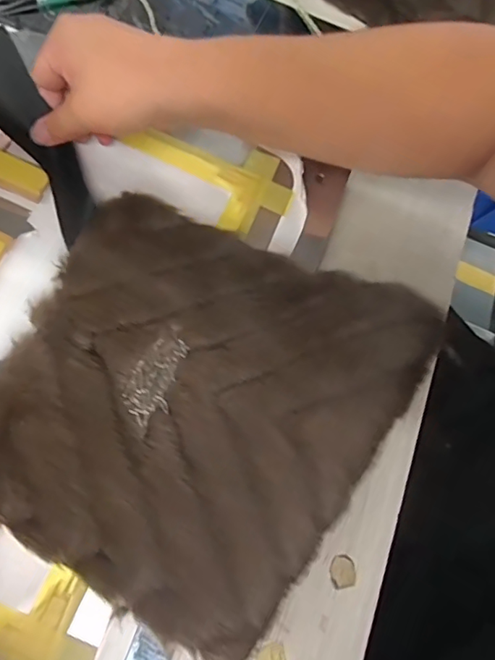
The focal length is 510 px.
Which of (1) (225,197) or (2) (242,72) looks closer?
(2) (242,72)

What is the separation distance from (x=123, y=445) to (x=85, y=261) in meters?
0.123

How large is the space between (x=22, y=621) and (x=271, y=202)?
319mm

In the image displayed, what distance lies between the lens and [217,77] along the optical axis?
31.6 centimetres

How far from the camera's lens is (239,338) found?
13.52 inches

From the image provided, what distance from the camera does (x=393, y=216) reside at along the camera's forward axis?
43.8cm

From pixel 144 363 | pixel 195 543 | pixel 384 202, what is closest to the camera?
pixel 195 543

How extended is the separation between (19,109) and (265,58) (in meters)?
0.182

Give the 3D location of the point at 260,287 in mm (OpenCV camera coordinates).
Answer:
(8, -32, 355)

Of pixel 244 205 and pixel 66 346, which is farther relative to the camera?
pixel 244 205

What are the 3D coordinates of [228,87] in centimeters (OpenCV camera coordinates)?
(-1.3, -16.0, 31.8)

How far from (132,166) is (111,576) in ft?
0.924

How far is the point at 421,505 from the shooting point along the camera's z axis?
1.382 ft

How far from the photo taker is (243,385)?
1.094 ft

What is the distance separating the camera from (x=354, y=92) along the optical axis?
1.081ft

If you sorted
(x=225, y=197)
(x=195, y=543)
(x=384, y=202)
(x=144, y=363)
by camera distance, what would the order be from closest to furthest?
(x=195, y=543) → (x=144, y=363) → (x=225, y=197) → (x=384, y=202)

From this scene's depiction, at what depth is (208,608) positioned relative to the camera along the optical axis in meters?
0.283

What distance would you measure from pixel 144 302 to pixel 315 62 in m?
0.193

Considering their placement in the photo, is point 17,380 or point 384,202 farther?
point 384,202

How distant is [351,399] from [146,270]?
15.8cm

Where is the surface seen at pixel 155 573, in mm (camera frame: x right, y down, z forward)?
(-52, 133, 290)

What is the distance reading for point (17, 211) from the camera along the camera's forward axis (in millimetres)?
355

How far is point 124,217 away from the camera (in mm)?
347
